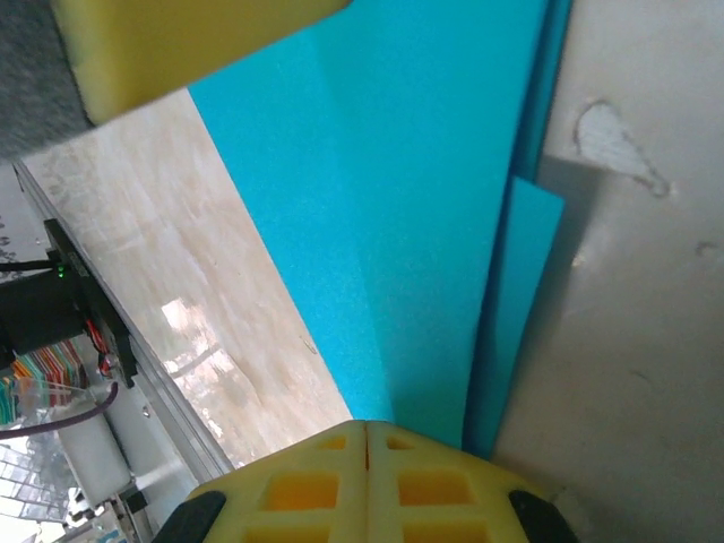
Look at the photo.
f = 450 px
Find the distance between the spot at (152, 210) and the spot at (381, 85). Report lengths in cm. No need to be exact.
Approx. 14 centimeters.
Is the spot at (381, 85) nearer than 5 centimeters to the camera or not? Write 1 for yes and 0 for no.
0
Answer this for the image: the spot at (594, 482) closer to the camera than the spot at (134, 428)? Write 1 for yes and 0 for no.
1
Find which of the spot at (188, 405) and the spot at (153, 411) lies farther from the camera.
The spot at (153, 411).
Camera distance of the spot at (103, 337)? Report lengths in cm. No need to be exact.
Approx. 37 centimeters.
How far away from the viewer does the spot at (152, 210) sit? Report lengths in cm. No need to be exact.
Approx. 18 centimeters.
